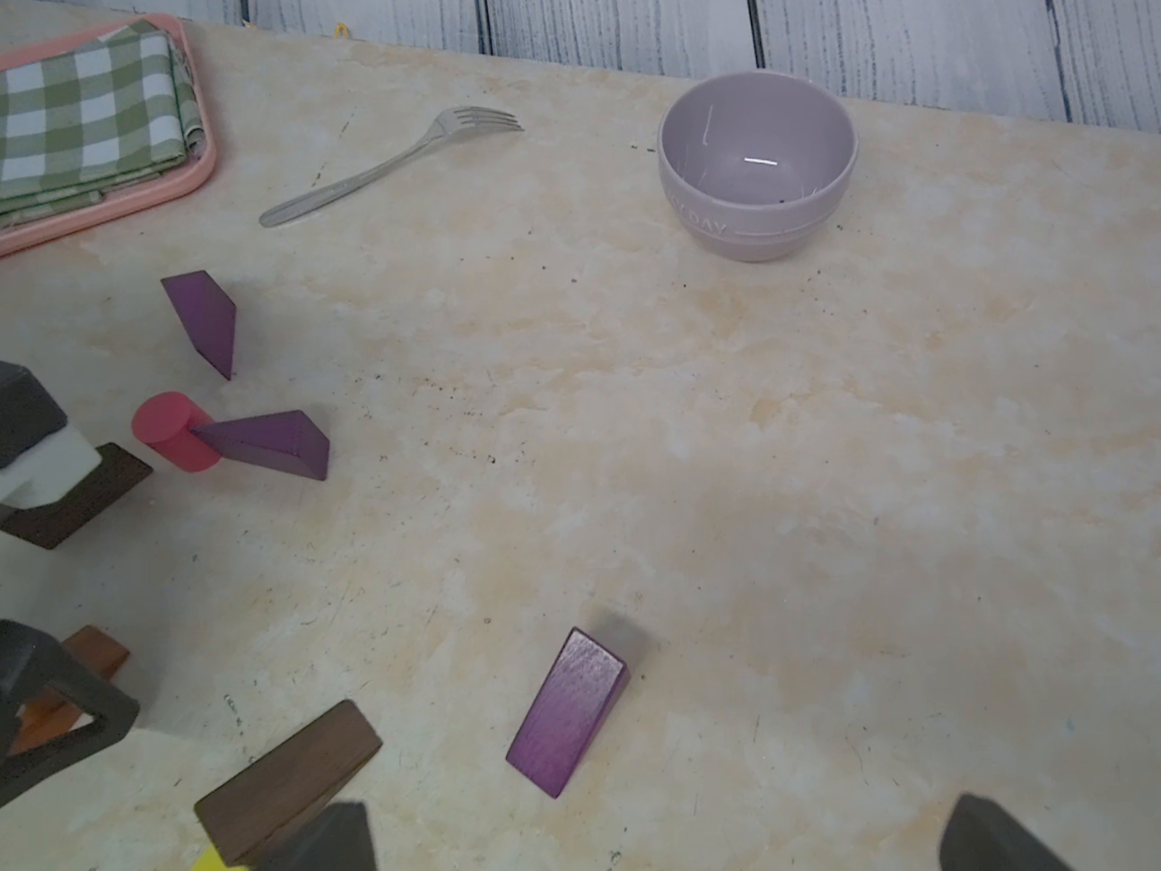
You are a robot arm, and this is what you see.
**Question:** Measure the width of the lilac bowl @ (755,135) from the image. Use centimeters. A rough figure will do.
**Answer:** 11 cm or so.

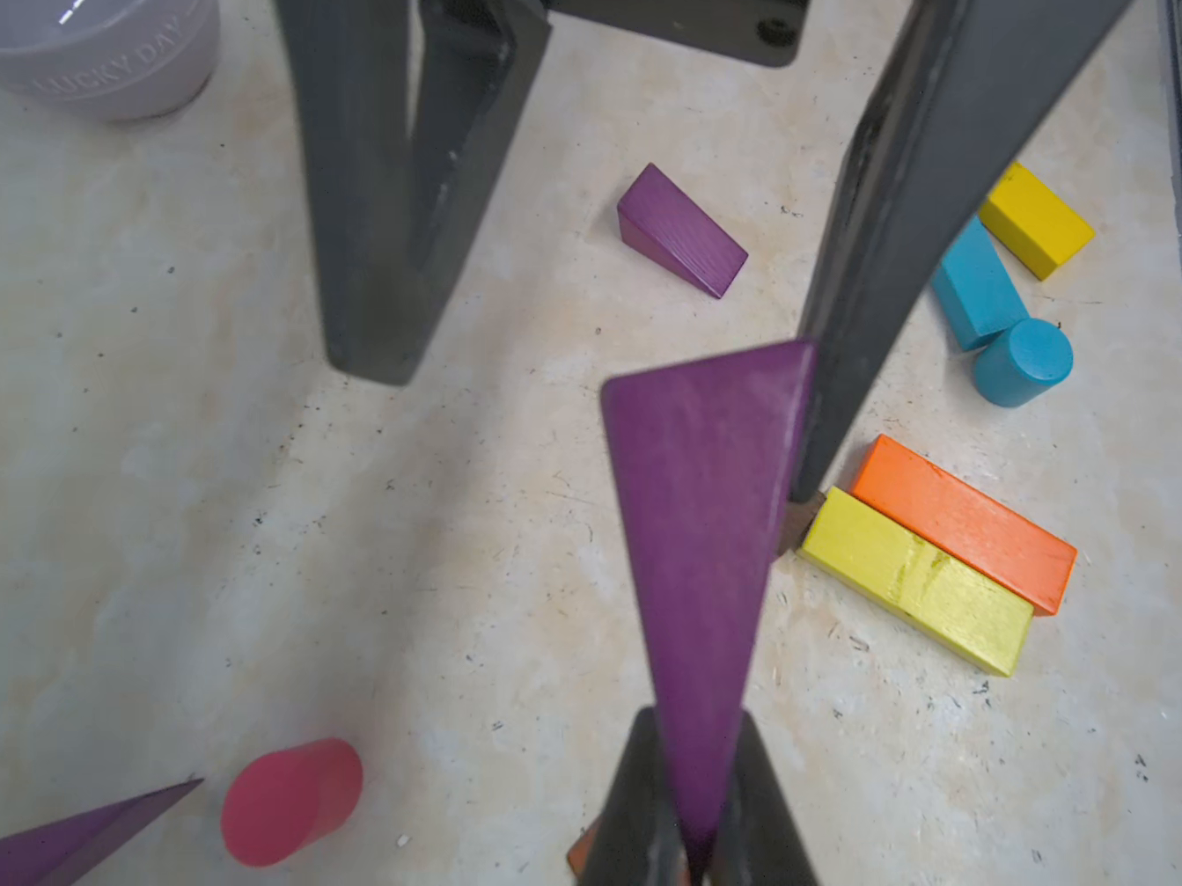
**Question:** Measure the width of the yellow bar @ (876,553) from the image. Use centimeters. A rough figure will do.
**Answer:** 3 cm or so.

